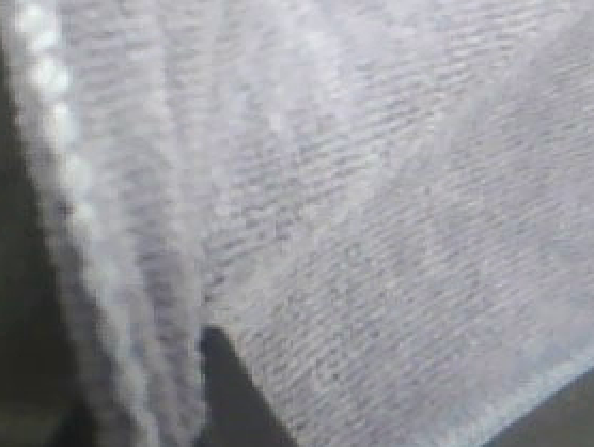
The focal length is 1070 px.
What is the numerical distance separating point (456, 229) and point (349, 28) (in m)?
0.04

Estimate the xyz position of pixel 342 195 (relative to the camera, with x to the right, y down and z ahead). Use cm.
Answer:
(0.7, -0.4, 16.0)

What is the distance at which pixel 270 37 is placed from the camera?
15.5cm

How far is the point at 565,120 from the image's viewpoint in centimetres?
18.9

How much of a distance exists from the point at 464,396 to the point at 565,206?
38 mm

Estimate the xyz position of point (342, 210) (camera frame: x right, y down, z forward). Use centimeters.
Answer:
(0.7, -0.2, 16.0)

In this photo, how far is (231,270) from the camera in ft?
0.48

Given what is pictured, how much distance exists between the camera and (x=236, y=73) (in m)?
0.15

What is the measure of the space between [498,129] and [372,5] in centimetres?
3.1

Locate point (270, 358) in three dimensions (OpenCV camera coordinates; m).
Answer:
(-0.004, 0.019, 0.152)

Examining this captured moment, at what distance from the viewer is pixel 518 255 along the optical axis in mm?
182

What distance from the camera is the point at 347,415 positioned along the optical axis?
15.9cm

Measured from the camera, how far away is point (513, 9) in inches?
7.03

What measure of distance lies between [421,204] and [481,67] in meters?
0.03

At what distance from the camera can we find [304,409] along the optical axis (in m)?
0.15

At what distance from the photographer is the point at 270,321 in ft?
0.50
